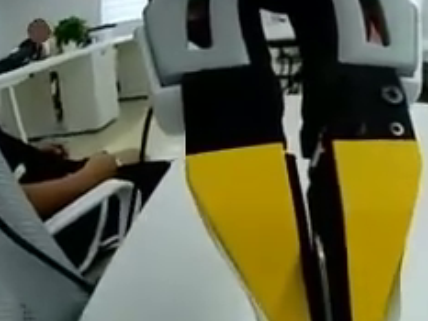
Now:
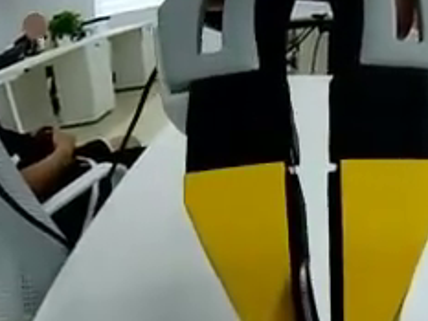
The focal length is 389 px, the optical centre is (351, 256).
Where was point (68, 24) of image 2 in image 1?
[75, 30]
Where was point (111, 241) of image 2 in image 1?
[135, 283]
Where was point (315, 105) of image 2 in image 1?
hidden
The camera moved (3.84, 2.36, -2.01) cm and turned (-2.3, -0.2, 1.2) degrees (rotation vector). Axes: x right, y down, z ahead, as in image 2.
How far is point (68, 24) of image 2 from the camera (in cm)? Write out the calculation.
In image 1: (75, 30)
Lens distortion: too large to triangulate
Depth: about 239.8 cm
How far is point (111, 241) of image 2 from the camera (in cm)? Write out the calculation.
In image 1: (135, 283)
Lens distortion: too large to triangulate
Depth: about 25.7 cm
